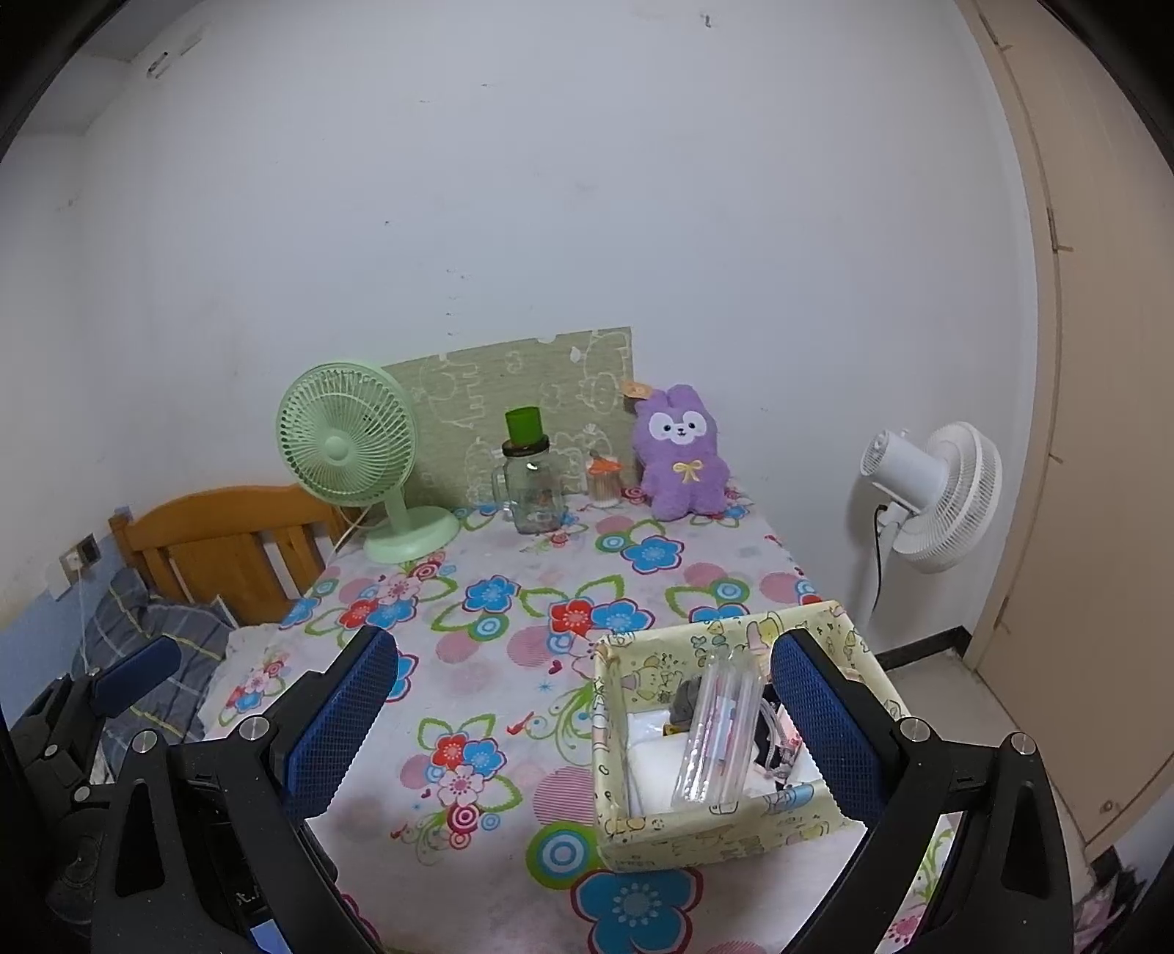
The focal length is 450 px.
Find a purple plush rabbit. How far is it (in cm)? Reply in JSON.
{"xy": [674, 439], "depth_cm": 66.7}
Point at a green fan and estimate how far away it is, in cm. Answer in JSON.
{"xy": [344, 419], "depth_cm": 52.3}
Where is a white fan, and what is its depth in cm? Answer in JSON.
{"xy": [943, 488], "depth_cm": 59.5}
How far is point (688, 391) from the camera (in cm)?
72.0
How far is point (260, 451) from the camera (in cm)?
76.1
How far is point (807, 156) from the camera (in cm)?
55.8
